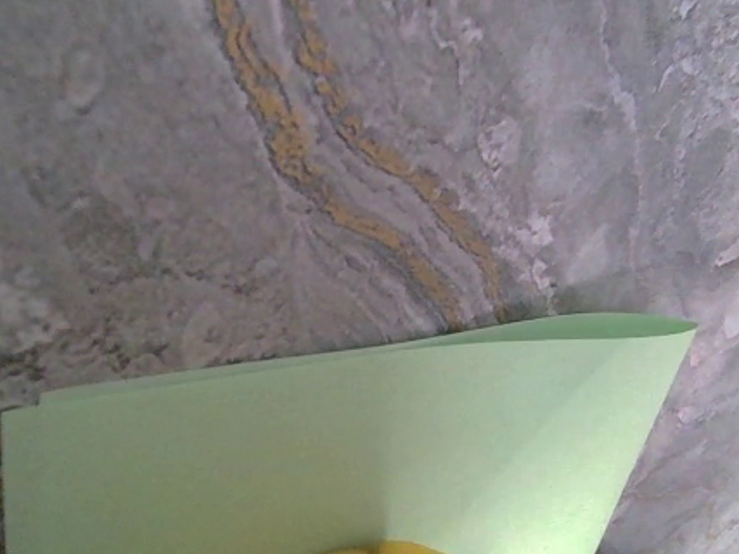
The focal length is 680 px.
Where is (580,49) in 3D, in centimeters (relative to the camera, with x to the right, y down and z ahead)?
(2.4, -2.6, 8.0)

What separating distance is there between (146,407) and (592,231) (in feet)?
0.214

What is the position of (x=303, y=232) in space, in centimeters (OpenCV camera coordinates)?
(-0.6, -0.4, 6.5)

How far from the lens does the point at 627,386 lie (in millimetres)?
116

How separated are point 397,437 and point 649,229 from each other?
5.3cm

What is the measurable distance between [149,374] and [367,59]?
1.35 inches

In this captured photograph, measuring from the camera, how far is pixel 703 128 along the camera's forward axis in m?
0.105

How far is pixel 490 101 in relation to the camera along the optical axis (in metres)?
0.074

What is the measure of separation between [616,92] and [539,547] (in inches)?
3.03

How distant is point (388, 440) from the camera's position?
8.1 centimetres

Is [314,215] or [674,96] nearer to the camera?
[314,215]

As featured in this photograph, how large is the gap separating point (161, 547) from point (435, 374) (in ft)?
0.120

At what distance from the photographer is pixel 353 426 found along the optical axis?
7.7 cm

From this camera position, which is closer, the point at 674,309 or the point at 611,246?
the point at 611,246

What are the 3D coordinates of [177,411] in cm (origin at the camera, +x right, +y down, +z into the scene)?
(-1.8, 1.2, 6.1)

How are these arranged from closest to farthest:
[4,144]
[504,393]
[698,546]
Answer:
[4,144] < [504,393] < [698,546]

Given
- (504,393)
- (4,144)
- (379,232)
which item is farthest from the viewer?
(504,393)

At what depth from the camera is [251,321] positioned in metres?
0.064

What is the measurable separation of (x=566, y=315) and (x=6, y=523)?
7.5cm

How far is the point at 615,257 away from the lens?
102 mm

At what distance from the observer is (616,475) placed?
126 mm

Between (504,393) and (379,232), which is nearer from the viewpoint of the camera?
(379,232)

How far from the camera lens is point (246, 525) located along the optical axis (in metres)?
0.072
